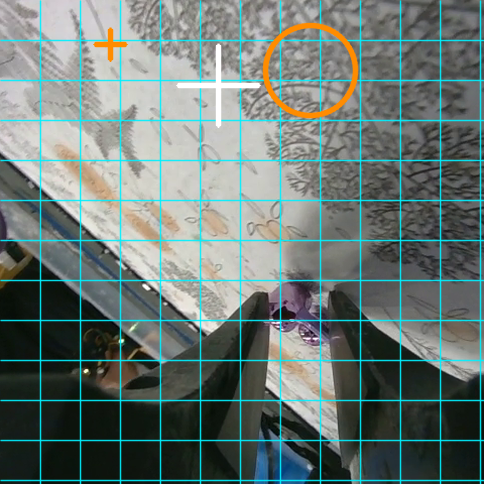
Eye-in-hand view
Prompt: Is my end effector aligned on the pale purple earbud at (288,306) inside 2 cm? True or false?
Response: true

